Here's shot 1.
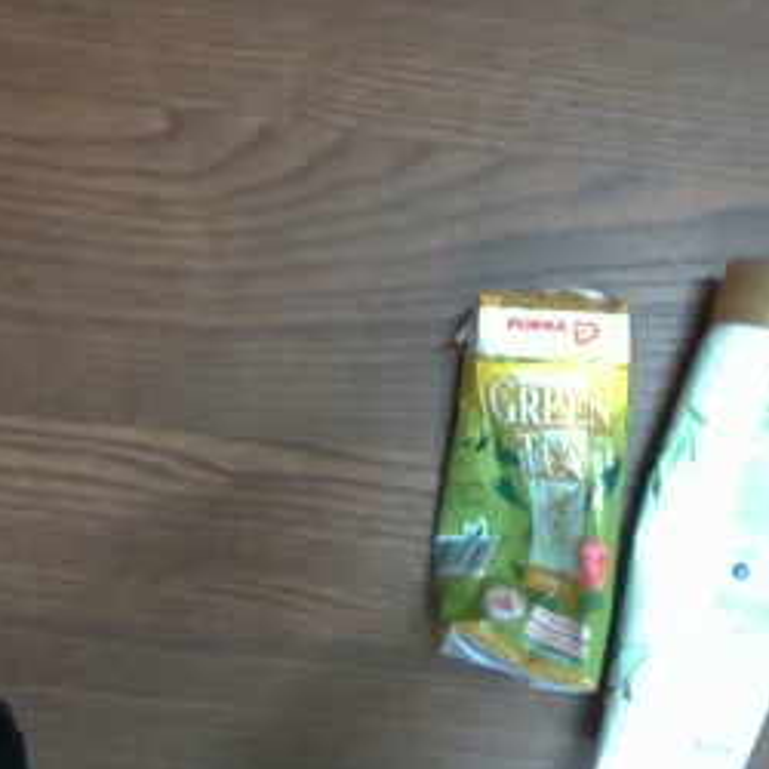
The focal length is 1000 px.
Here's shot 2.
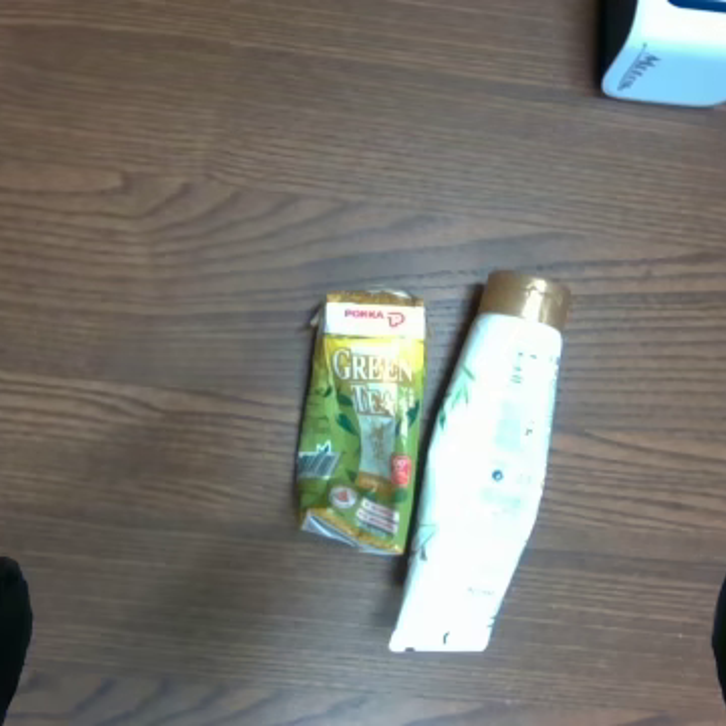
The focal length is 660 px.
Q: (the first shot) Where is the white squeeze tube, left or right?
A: Right.
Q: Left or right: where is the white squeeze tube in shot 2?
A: Right.
